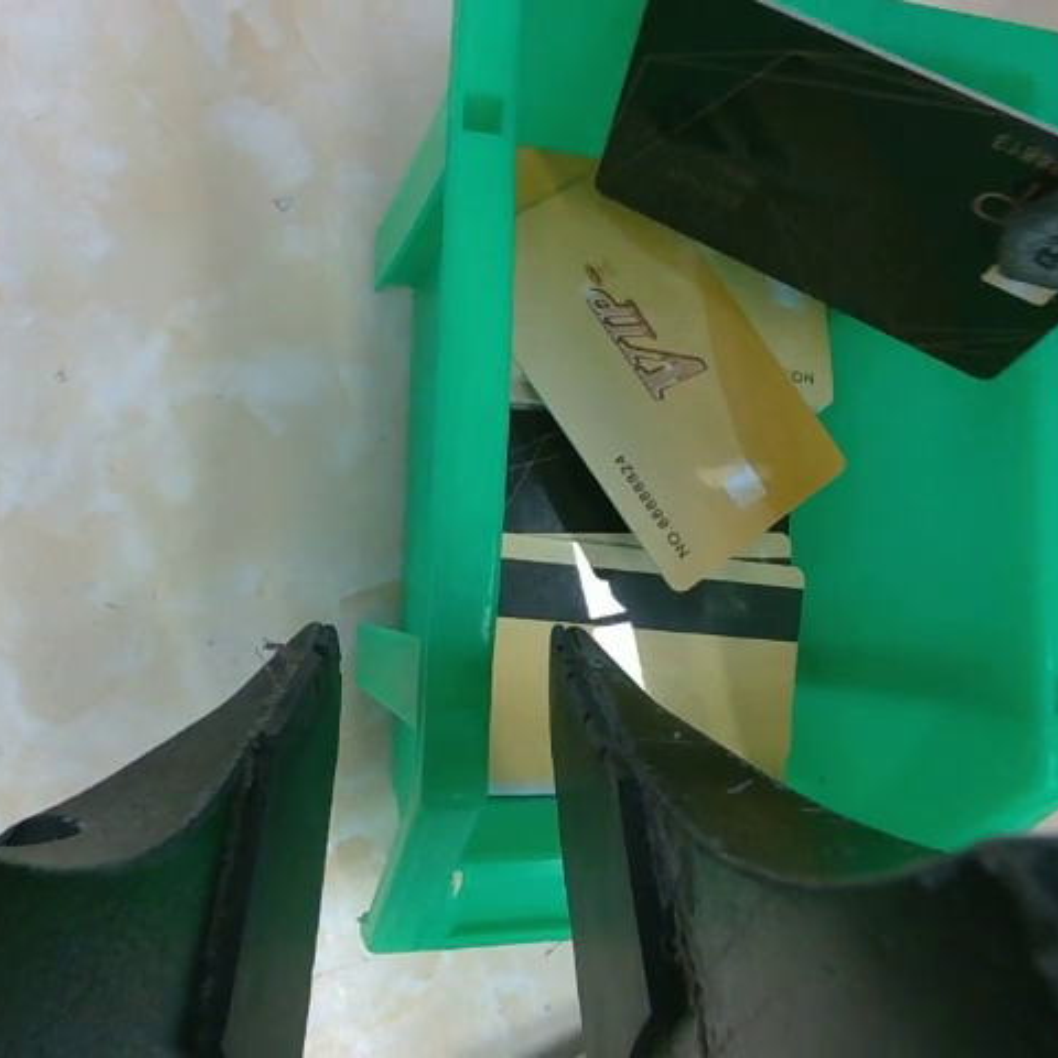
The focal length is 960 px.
To place the dark card seen at x=801, y=153 at the green bin seen at x=937, y=545, would a person move it down or up in the picture? Answer: down
which way must the dark card seen at x=801, y=153 travel sideways to end up centred in the photo? Answer: left
Relative to the green bin seen at x=937, y=545, which way is the gold card seen at x=691, y=424 in the photo: right or left? Answer: left
Taking the dark card seen at x=801, y=153 as the starting point, is the gold card seen at x=691, y=424 up or down in the frame? Answer: down
